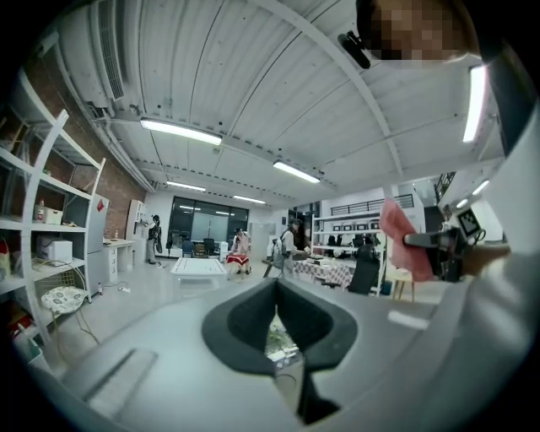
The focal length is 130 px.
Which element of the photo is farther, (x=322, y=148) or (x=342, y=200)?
(x=342, y=200)

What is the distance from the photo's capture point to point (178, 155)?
242.2 cm

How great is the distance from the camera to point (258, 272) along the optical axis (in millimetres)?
3926

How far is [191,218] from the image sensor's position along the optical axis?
4.341m

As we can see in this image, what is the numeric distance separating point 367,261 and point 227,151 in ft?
9.840

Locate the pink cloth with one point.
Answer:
[398,242]

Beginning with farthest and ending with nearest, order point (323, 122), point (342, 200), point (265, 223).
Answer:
1. point (342, 200)
2. point (265, 223)
3. point (323, 122)

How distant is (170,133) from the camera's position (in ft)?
5.659

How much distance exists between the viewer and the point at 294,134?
191.0cm

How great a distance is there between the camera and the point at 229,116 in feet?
5.137

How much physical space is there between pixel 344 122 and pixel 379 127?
1.945 ft

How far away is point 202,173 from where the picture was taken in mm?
3346

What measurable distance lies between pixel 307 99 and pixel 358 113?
748mm

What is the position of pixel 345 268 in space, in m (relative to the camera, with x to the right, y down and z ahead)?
(1.297, 0.960, 2.020)

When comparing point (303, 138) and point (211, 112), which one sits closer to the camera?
point (211, 112)

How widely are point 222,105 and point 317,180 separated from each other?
2.305 metres

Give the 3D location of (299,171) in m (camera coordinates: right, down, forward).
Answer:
(0.503, -0.870, 2.406)

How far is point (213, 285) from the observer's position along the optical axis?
137.1 cm
